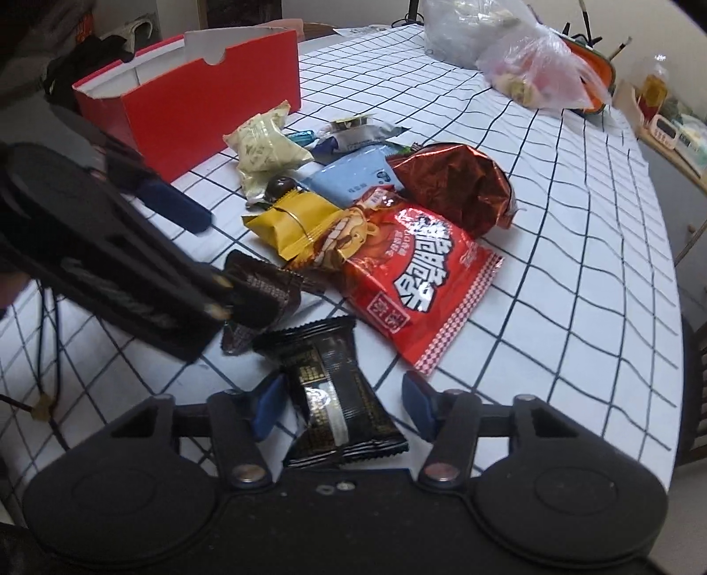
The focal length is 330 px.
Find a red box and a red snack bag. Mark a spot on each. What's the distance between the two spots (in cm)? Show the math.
Red box: at (190, 88), depth: about 22.9 cm
Red snack bag: at (411, 270), depth: about 18.7 cm
Gap in the image plane: about 25.1 cm
Depth gap = 22.9 - 18.7 = 4.2 cm
Total distance = sqrt(gap in the image plane^2 + depth gap^2) = sqrt(25.1^2 + 4.2^2) = 25.4 cm
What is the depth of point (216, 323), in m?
0.098
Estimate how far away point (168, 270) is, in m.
0.088
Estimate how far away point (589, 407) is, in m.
0.159
